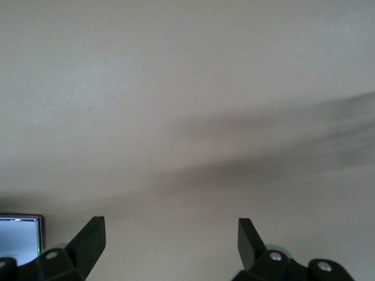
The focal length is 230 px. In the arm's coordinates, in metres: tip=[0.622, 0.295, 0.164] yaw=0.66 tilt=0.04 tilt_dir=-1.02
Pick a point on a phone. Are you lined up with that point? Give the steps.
Phone: at (18, 237)
Going straight down, the gripper lands at: (180, 164)
Gap right in the picture ≈ -0.241 m
Gap up in the picture ≈ -0.107 m
Picture right, in the arm's axes = (cos(yaw), sin(yaw)) = (cos(0.66), sin(0.66)) = (0.790, 0.613)
Picture up, in the arm's axes = (-sin(yaw), cos(yaw)) = (-0.613, 0.790)
Move = gap right * picture right + gap up * picture up = -0.241 * (0.790, 0.613) + (-0.107) * (-0.613, 0.790) = (-0.125, -0.232) m
Goal = tip + move = (0.622, 0.295) + (-0.125, -0.232) = (0.497, 0.063) m
Length of the move = sqrt((-0.125)^2 + (-0.232)^2) = 0.264 m
Lined up (within 0.02 m)? 0.264 >= 0.02, so no
